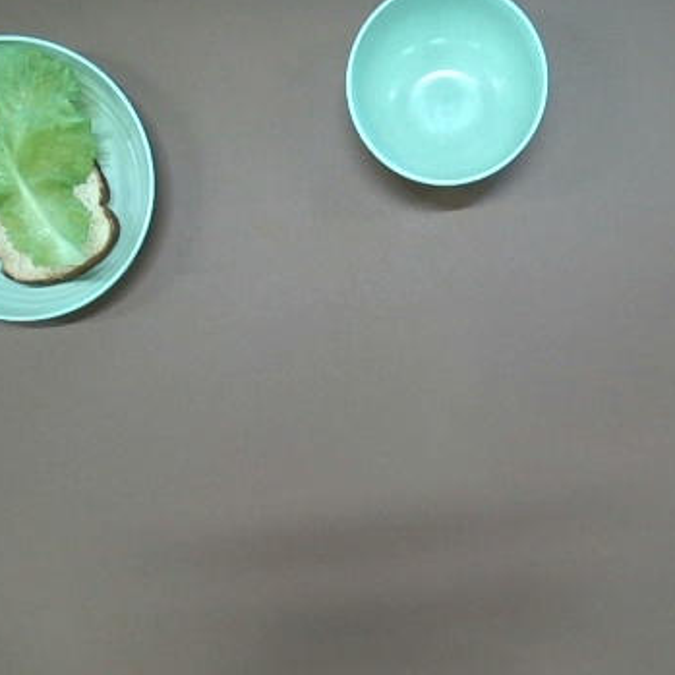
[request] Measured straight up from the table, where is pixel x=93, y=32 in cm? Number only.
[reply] 0
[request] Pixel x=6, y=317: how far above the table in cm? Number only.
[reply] 2
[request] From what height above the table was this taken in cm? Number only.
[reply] 57
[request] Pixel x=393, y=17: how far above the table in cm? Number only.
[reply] 3
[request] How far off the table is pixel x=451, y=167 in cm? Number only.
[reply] 2
